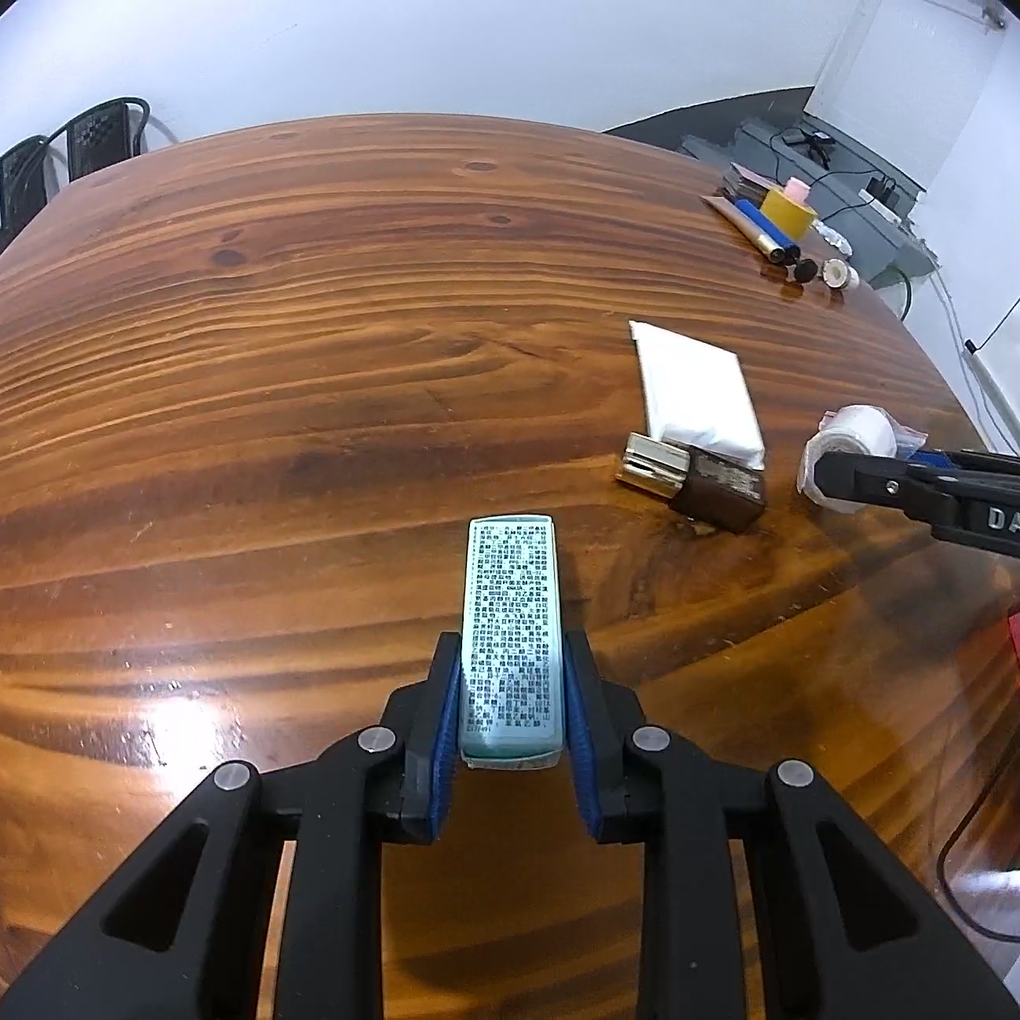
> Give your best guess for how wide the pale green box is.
2.4 cm
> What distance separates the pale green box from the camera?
11.3 cm
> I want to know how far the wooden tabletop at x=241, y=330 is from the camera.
18.6 cm
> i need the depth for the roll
16.1 cm
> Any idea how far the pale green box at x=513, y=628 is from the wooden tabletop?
18.5 cm
